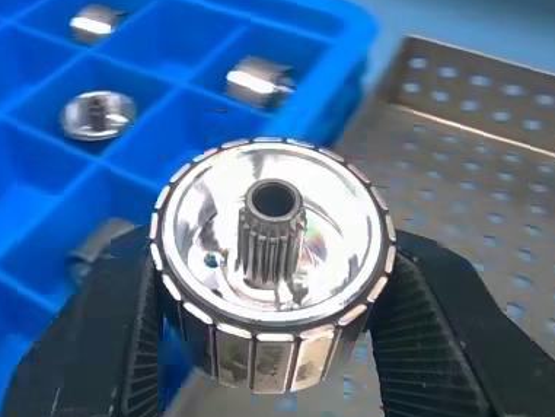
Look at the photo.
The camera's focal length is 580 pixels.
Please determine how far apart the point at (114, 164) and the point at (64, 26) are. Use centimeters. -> 13.2cm
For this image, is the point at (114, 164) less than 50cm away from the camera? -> yep
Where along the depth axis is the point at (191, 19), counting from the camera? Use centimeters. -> 29.9cm
